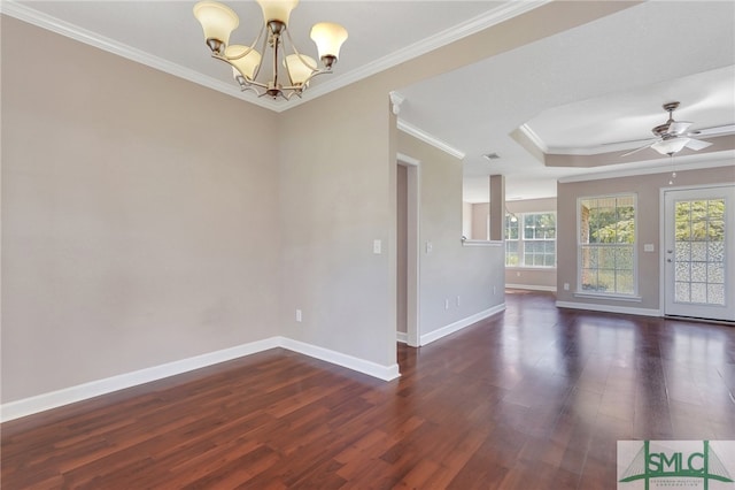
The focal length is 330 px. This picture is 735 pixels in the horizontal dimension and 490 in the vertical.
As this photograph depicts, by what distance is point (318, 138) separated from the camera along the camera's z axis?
344cm

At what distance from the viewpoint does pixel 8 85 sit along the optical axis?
224 centimetres

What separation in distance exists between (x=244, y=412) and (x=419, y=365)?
1675mm

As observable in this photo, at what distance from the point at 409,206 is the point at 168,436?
3.04 meters

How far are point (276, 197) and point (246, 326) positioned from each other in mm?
1465

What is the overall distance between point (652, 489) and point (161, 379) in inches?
135

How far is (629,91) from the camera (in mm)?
3406

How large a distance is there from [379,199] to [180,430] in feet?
7.26

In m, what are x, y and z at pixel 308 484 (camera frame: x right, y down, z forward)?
(-0.29, 1.17, 1.63)

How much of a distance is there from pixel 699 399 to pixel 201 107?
192 inches

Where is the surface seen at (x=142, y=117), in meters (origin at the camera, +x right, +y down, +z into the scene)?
(-1.91, -1.08, 2.83)

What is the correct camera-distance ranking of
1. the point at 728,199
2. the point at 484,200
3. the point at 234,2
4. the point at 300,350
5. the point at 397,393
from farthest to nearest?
the point at 484,200
the point at 728,199
the point at 300,350
the point at 397,393
the point at 234,2

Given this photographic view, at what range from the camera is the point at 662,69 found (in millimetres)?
2461

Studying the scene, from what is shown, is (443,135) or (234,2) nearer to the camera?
(234,2)

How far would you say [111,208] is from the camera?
2.67 meters

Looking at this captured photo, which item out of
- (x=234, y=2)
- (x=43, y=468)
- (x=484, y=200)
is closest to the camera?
(x=43, y=468)

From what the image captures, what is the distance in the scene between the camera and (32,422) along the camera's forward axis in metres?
2.20

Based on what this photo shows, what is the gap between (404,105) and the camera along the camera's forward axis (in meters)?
3.19

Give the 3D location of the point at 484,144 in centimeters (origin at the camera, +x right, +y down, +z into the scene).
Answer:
(153, -132, 436)

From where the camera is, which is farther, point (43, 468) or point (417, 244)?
point (417, 244)

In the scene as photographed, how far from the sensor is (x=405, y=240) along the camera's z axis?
403cm

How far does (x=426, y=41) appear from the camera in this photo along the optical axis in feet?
8.47

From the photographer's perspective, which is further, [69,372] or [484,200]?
[484,200]
